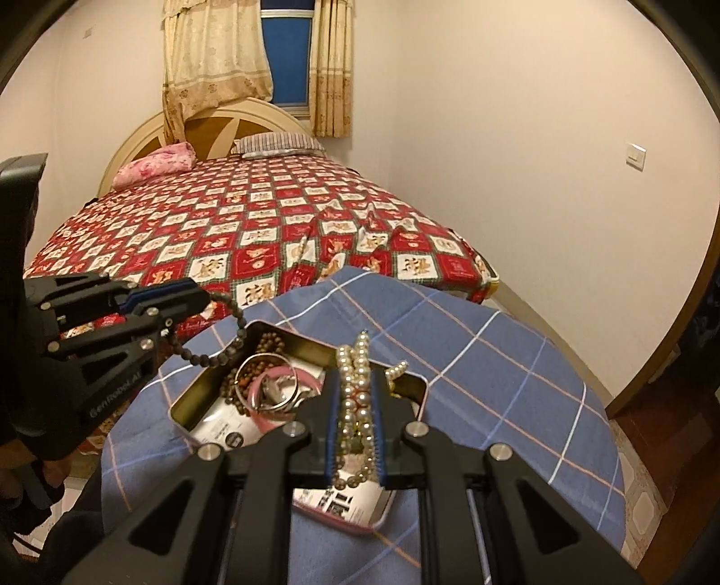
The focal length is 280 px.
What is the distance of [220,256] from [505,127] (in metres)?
1.481

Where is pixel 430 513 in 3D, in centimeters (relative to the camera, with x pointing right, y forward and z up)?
(1.7, 4.5, -4.4)

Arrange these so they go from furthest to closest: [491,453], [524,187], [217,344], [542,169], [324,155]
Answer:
[324,155]
[524,187]
[542,169]
[217,344]
[491,453]

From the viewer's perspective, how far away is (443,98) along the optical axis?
1.371 meters

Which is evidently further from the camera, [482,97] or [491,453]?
[482,97]

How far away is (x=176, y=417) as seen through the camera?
200 millimetres

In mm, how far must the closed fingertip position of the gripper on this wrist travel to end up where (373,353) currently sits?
202

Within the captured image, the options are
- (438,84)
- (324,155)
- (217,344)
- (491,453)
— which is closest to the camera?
(491,453)

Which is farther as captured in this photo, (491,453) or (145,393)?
(145,393)

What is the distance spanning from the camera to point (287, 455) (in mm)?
66

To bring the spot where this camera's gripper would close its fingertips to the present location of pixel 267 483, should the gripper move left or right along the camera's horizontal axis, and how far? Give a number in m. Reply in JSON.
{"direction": "left", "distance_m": 0.021}

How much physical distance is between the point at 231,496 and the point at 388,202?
35.22 inches

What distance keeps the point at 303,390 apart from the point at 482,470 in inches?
9.31

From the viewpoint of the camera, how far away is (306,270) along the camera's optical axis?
459mm

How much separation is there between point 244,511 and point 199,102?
2.281 metres

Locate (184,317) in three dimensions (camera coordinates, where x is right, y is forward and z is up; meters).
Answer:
(-0.101, 0.145, -0.006)

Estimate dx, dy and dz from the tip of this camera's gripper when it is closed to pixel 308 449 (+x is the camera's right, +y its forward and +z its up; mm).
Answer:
(-13, -59, -4)

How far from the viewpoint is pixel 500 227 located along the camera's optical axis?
1.317 m

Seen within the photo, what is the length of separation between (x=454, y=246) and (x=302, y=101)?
1.994m

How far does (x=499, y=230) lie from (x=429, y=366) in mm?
1342

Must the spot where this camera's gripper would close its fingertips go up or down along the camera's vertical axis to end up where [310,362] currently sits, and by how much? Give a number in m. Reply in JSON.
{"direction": "down", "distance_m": 0.025}

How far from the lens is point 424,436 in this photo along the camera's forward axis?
0.235 feet

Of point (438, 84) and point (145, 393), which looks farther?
point (438, 84)

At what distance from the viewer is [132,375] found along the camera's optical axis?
0.088 m

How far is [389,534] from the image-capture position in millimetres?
166

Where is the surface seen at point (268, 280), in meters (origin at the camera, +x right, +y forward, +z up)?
(-0.136, 0.438, 0.045)

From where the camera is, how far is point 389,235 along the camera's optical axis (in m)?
0.563
